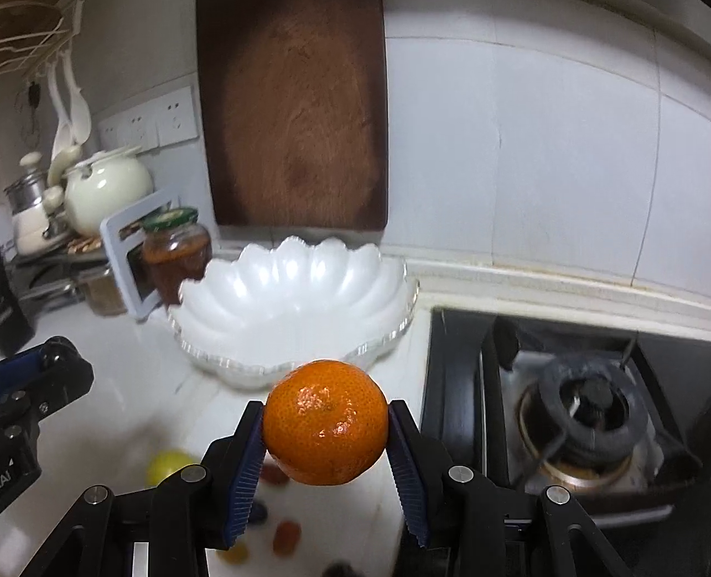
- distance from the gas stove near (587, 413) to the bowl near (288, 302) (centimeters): 38.0
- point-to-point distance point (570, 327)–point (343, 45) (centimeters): 46.5
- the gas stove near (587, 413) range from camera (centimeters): 22.7
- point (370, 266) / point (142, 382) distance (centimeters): 32.8
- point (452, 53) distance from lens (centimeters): 34.2
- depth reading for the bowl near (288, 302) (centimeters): 45.8
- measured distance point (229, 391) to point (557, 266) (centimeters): 46.9
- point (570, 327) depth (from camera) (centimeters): 40.0
